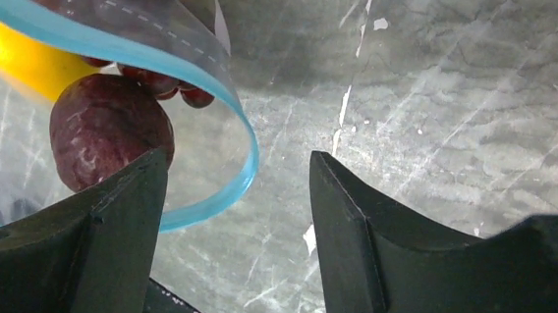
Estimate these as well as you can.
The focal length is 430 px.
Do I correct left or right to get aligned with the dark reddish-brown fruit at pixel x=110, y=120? Aligning the TCP with the dark reddish-brown fruit at pixel x=110, y=120 requires a shift to the left.
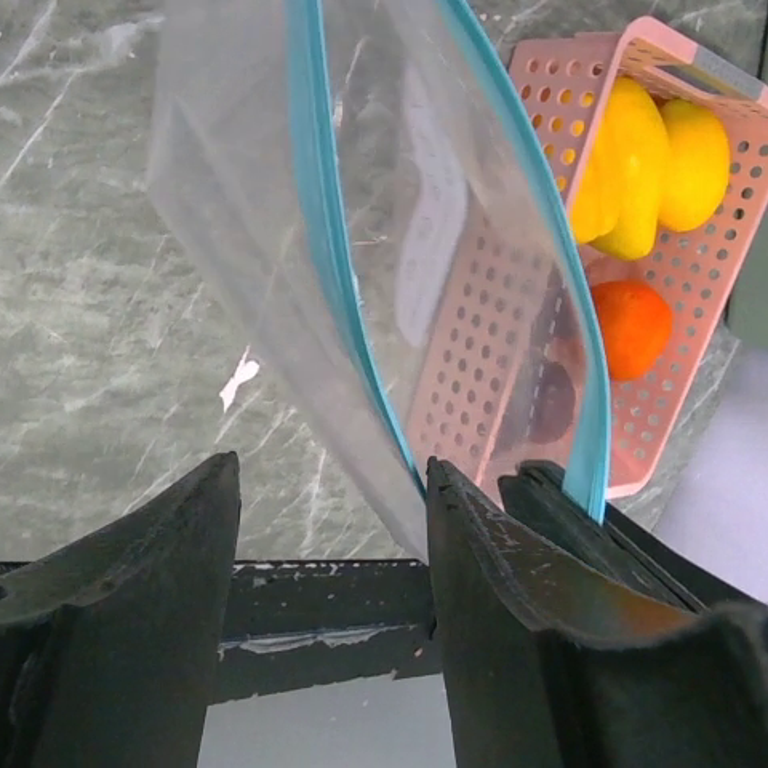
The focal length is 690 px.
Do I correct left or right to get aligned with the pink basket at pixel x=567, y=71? Aligning the TCP with the pink basket at pixel x=567, y=71 requires a shift to the right.
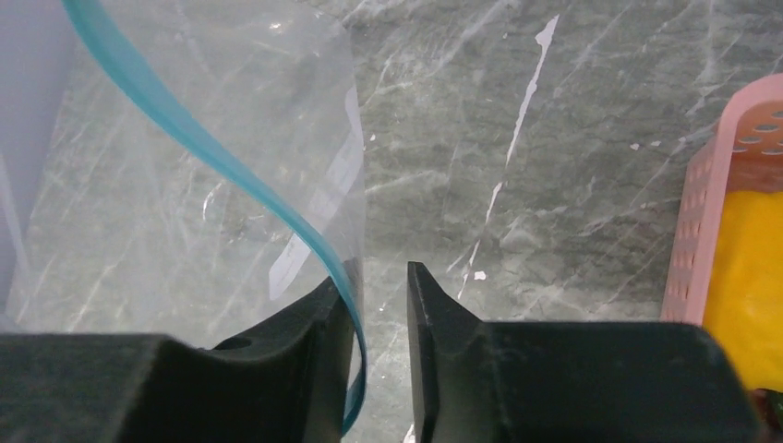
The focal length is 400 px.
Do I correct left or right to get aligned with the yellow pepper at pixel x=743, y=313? Aligning the TCP with the yellow pepper at pixel x=743, y=313 requires a shift to the right.
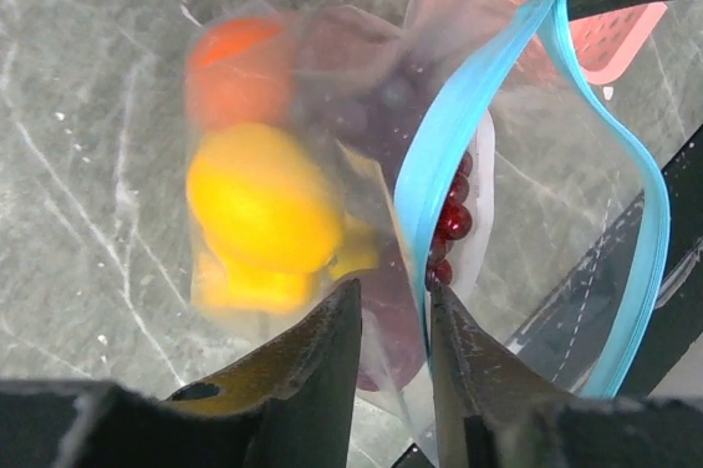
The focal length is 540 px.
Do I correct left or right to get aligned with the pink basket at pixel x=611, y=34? Aligning the TCP with the pink basket at pixel x=611, y=34 requires a shift to the right.
